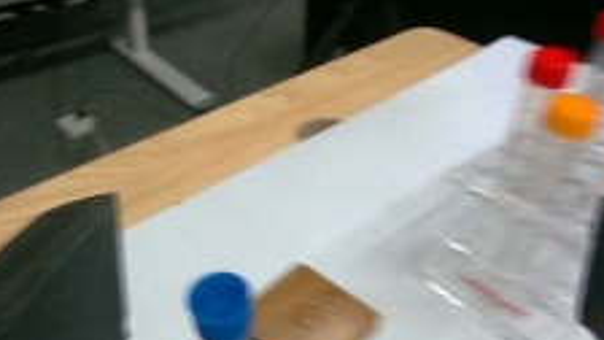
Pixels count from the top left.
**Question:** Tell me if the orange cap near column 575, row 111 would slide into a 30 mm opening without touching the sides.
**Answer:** yes

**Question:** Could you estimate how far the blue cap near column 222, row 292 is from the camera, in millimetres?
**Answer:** Relative to the camera, the blue cap near column 222, row 292 sits at a depth of 148 mm.

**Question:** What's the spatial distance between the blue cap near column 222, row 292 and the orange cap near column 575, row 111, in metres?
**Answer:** The distance of the blue cap near column 222, row 292 from the orange cap near column 575, row 111 is about 0.165 m.

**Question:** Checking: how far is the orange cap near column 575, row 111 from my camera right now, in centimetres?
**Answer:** Measured from the camera, the orange cap near column 575, row 111 is 23.2 cm away.

